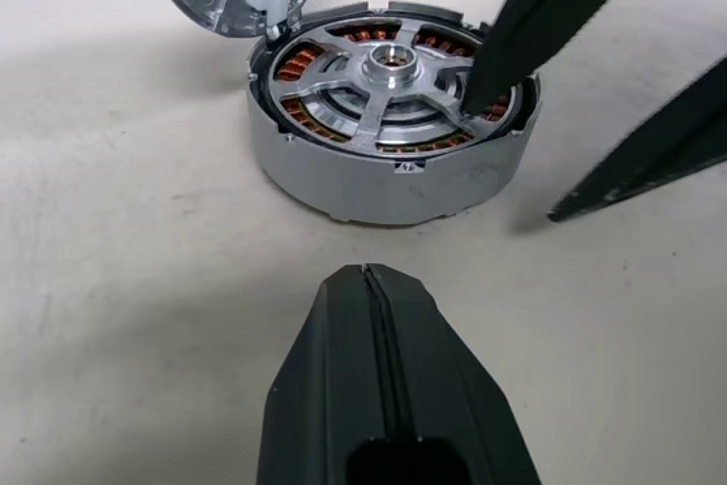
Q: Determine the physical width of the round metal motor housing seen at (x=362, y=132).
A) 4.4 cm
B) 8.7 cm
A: B
